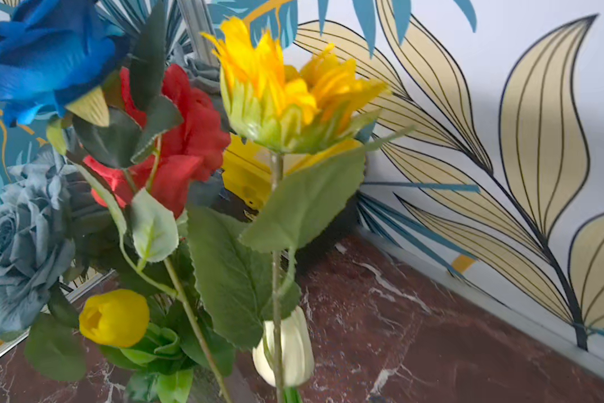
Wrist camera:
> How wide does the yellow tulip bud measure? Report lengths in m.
For the yellow tulip bud, the width is 0.041m.
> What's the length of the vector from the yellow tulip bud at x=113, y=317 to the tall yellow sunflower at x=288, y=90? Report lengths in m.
In the real scene, the yellow tulip bud and the tall yellow sunflower are separated by 0.160m, point to point.
